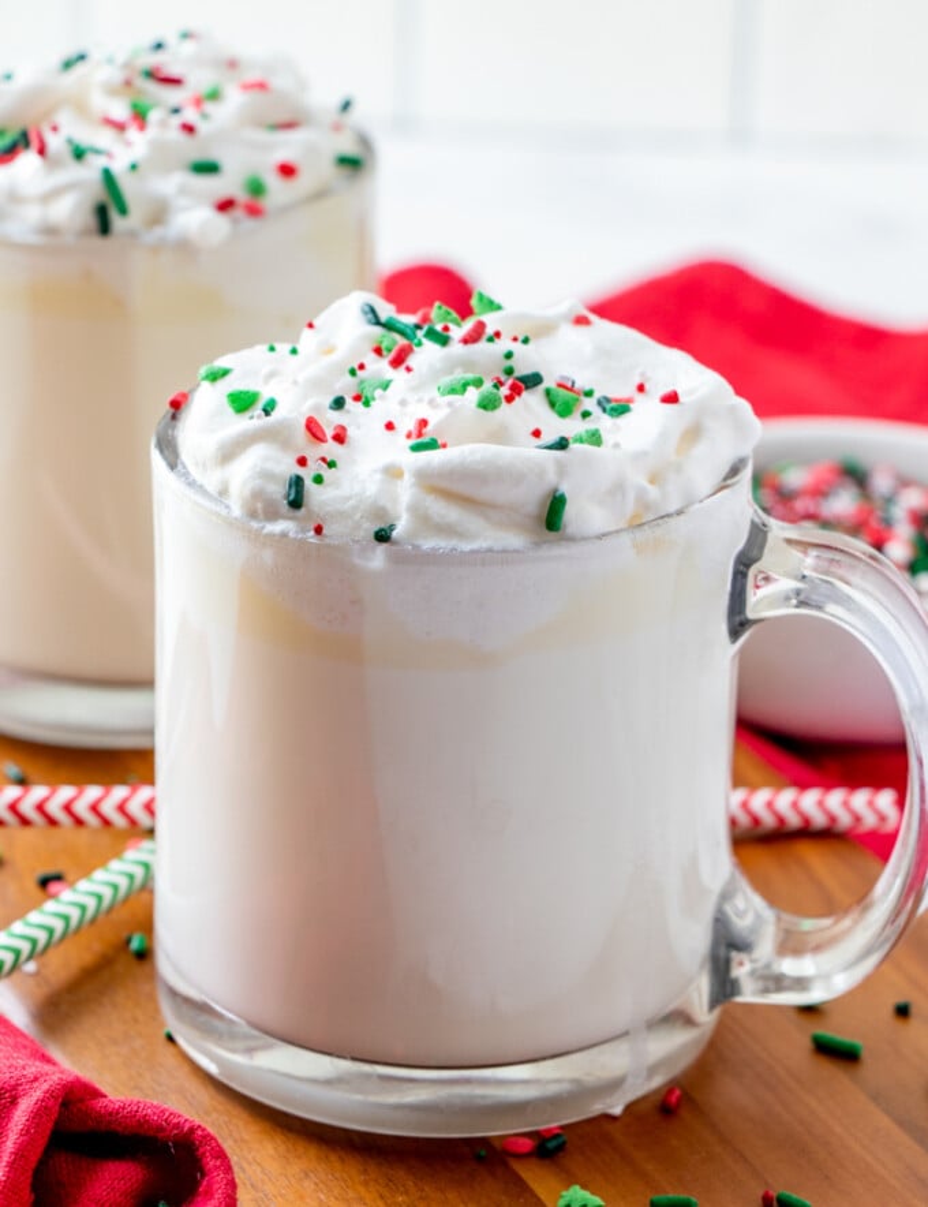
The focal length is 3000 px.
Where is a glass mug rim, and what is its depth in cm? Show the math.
Pixel: (414, 550)
Opposite edges: (172, 477), (733, 489)
Span in pixels = sqrt((733 - 172)^2 + (489 - 477)^2) = 561 px
Physical span ≈ 7.1 cm
Distance = focal length * physical span / span in pixels = 3000 * 7.1 / 561 = 38.0 cm
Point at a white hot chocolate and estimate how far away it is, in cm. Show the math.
Pixel: (444, 682)
Opposite edges: (416, 1064), (476, 299)
Span in pixels = sqrt((476 - 416)^2 + (1064 - 299)^2) = 767 px
Physical span ≈ 10.0 cm
Distance = focal length * physical span / span in pixels = 3000 * 10.0 / 767 = 39.1 cm
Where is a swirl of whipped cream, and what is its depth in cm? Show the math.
Pixel: (461, 428)
Opposite edges: (179, 428), (756, 428)
Span in pixels = 756 - 179 = 577 px
Physical span ≈ 7.6 cm
Distance = focal length * physical span / span in pixels = 3000 * 7.6 / 577 = 39.5 cm
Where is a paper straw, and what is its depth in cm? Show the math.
Pixel: (812, 811)
Opposite edges: (729, 811), (900, 810)
Span in pixels = sqrt((900 - 729)^2 + (811 - 810)^2) = 171 px
Physical span ≈ 2.8 cm
Distance = focal length * physical span / span in pixels = 3000 * 2.8 / 171 = 49.1 cm
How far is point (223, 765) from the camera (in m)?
0.398
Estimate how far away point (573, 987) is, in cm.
40.0
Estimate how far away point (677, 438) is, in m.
0.392
